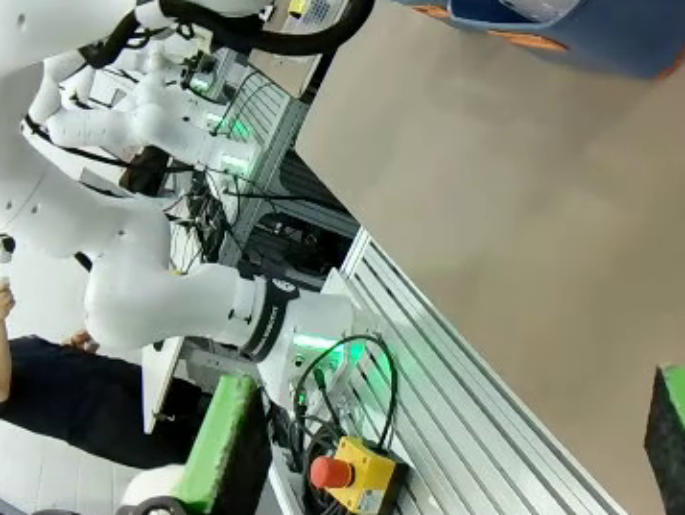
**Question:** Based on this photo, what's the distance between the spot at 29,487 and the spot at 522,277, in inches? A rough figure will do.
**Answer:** Around 161 in.

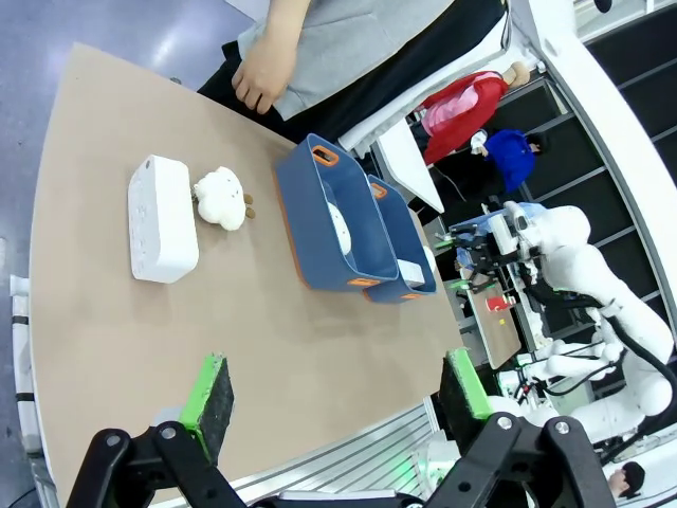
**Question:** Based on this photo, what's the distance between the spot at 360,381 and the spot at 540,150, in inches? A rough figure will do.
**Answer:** Around 134 in.

